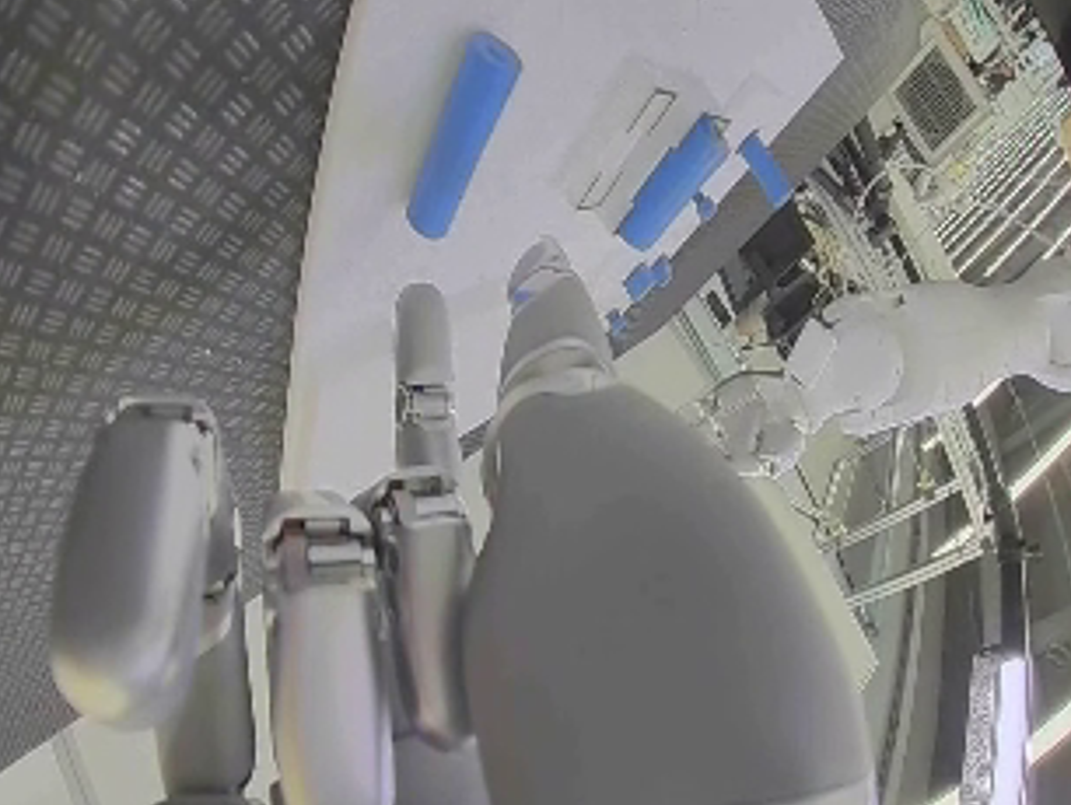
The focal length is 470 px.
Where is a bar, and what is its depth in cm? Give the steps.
Location: (463, 134)
Edges: (425, 237), (498, 40)
Span in the image = sqrt((498 - 425)**2 + (237 - 40)**2) = 210 px
Actual span ~ 4.9 cm
Distance from the camera = focal length * actual span / span in the image = 470 * 4.9 / 210 = 11.0 cm
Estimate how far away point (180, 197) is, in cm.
8.7
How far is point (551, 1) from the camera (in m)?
0.11
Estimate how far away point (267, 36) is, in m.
0.07
